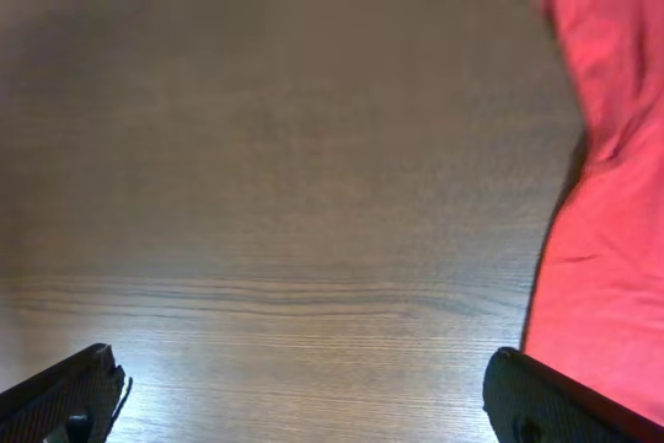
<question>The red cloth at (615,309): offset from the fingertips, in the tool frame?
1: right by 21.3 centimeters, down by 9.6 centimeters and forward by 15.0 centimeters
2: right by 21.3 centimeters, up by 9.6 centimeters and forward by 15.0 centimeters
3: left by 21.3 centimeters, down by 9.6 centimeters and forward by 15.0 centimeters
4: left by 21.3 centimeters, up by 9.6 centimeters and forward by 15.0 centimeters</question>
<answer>1</answer>
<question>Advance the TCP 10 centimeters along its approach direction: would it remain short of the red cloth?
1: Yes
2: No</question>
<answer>1</answer>
